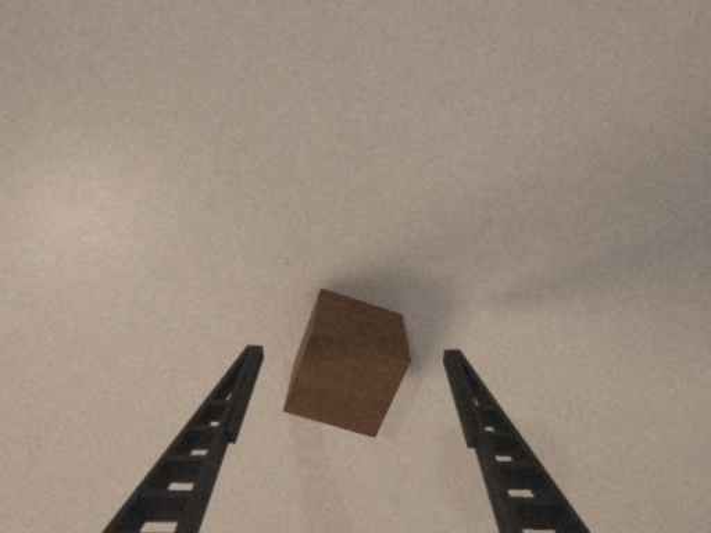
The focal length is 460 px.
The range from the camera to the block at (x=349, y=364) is six inches.
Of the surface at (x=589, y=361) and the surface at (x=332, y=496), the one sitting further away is the surface at (x=332, y=496).
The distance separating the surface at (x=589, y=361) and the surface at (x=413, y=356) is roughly three inches.
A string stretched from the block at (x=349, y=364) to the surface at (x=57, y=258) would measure four inches.
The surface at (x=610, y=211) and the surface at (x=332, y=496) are six inches apart.
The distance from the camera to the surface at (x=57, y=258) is six inches.
